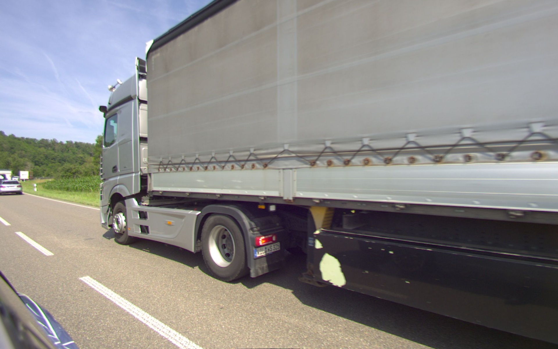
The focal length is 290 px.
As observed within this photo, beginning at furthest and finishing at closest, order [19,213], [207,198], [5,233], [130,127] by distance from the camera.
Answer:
[19,213] → [5,233] → [130,127] → [207,198]

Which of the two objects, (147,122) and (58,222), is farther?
(58,222)

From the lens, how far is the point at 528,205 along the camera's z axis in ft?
6.77

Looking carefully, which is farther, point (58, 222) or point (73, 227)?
point (58, 222)

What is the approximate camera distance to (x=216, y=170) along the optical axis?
19.1 ft

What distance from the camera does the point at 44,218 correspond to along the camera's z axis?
11428 mm

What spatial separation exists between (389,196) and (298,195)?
1042 mm

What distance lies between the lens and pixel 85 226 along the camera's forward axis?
9.25 metres

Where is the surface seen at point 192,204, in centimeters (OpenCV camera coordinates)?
(-158, 59, 559)

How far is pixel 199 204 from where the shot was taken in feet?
18.3

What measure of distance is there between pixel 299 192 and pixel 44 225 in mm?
10365

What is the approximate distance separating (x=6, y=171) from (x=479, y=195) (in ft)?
324

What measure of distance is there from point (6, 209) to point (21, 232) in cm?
948

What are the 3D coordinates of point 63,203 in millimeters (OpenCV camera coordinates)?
(-13355, 1864, 18368)

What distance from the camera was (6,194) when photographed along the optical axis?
2623 centimetres

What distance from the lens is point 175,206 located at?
6359 mm

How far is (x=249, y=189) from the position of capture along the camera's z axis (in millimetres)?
3609

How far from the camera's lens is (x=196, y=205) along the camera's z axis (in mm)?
5628

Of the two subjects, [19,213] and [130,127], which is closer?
[130,127]

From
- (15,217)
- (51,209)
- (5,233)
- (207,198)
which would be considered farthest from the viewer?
(51,209)

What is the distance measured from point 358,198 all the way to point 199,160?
11.5 feet

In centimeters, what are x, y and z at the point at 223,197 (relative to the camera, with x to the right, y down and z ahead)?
(-111, 50, 626)

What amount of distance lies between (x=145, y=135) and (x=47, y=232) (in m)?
5.30
